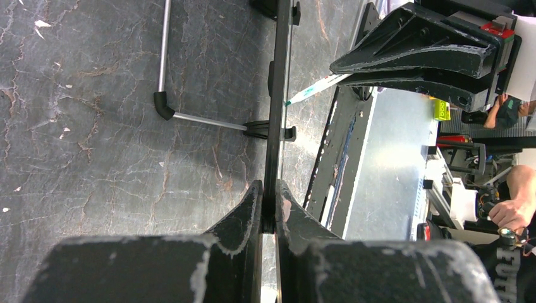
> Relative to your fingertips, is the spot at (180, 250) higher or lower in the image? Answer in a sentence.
In the image, the spot at (180, 250) appears lower than the fingertips.
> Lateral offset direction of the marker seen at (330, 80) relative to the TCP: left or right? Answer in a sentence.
It's right for the marker seen at (330, 80).
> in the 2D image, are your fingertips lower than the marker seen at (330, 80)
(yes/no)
Yes.
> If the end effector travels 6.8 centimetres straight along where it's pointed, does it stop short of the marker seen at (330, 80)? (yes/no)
Yes
